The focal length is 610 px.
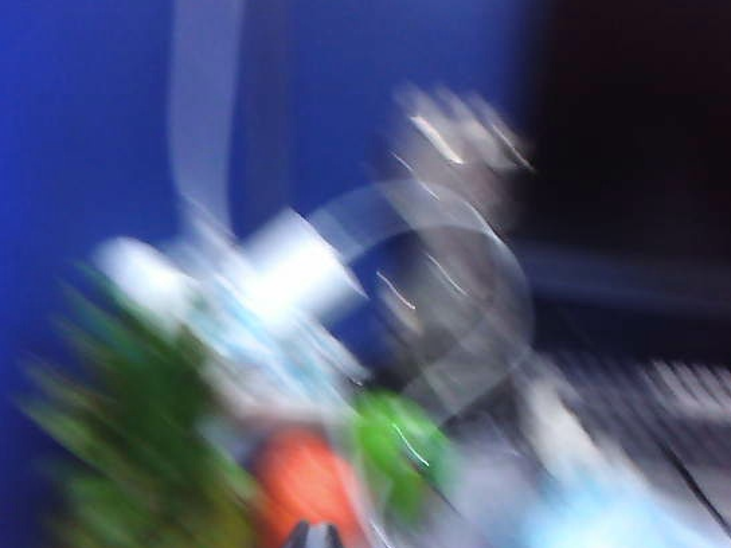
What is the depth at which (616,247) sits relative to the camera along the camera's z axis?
44.7 centimetres

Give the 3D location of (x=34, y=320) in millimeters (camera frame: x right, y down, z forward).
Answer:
(-141, 20, 263)

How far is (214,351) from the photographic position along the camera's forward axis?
32.9 cm

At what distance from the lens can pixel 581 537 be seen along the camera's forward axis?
40.2cm

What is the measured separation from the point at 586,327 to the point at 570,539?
0.24 metres

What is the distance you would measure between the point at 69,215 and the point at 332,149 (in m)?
0.31

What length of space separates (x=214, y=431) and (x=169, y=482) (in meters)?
0.03

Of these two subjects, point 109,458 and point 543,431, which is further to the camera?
point 543,431

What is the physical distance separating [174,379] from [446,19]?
0.38 m

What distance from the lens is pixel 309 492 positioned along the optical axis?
0.38 meters

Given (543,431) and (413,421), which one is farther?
(543,431)

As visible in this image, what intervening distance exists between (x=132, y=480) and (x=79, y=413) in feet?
0.12

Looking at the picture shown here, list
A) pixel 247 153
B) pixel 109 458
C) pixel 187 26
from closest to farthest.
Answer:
1. pixel 109 458
2. pixel 187 26
3. pixel 247 153

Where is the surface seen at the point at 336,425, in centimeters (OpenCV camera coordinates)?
(-2.2, 11.4, 45.6)

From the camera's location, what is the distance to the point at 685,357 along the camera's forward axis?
0.62 metres

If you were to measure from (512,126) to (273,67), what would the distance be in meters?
0.21

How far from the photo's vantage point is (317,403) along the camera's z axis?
1.419 feet

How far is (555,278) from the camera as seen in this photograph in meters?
0.46

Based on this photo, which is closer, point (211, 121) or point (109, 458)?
point (109, 458)

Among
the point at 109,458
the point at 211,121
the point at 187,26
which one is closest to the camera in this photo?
the point at 109,458

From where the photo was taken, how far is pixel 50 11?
25.4 cm

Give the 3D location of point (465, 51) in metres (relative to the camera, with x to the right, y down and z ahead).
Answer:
(0.084, -0.185, 0.514)

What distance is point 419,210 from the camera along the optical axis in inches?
20.97
